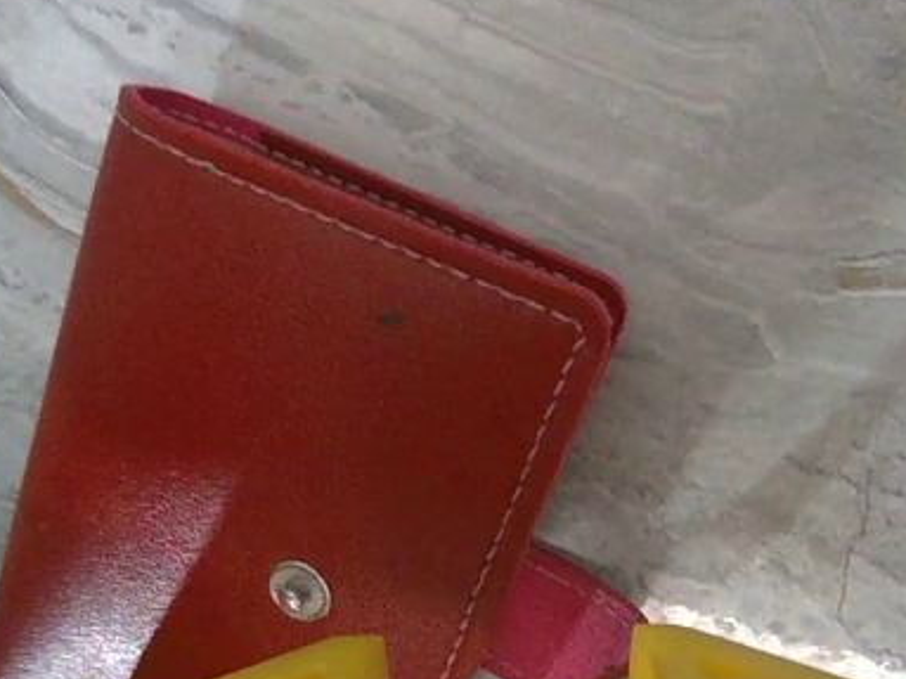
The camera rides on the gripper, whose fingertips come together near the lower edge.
Q: Tell me the sideways distance I'd have to cover to line up with the wallet at (296, 398).
A. 2.7 centimeters to the right B. 2.7 centimeters to the left
A: B. 2.7 centimeters to the left
Q: Robot: what's my move to the marble at (876, 67) in my own frame, on all axes?
A. 4.5 centimeters to the left, 5.2 centimeters up and 4.6 centimeters forward B. 4.5 centimeters to the left, 5.2 centimeters down and 4.6 centimeters forward C. 4.5 centimeters to the right, 5.2 centimeters up and 4.6 centimeters forward D. 4.5 centimeters to the right, 5.2 centimeters down and 4.6 centimeters forward
A: C. 4.5 centimeters to the right, 5.2 centimeters up and 4.6 centimeters forward
Q: Find how much the card holder at (311, 443) is above or below the end effector axis, per the wrist camera. (Unit: centimetres)
A: 0.8 centimeters up
Q: Relative to my fingertips, how far to the side is the card holder at (311, 443)?
A. 2.5 centimeters to the right B. 2.5 centimeters to the left
A: B. 2.5 centimeters to the left
Q: The wallet at (296, 398) relative to the end effector axis, up/down, as seen from the wrist camera? (Unit: centimetres)
A: 1.3 centimeters up
Q: Advance the TCP 2 centimeters along its approach direction: would it remain short of the card holder at (311, 443)?
A. Yes B. No
A: A. Yes
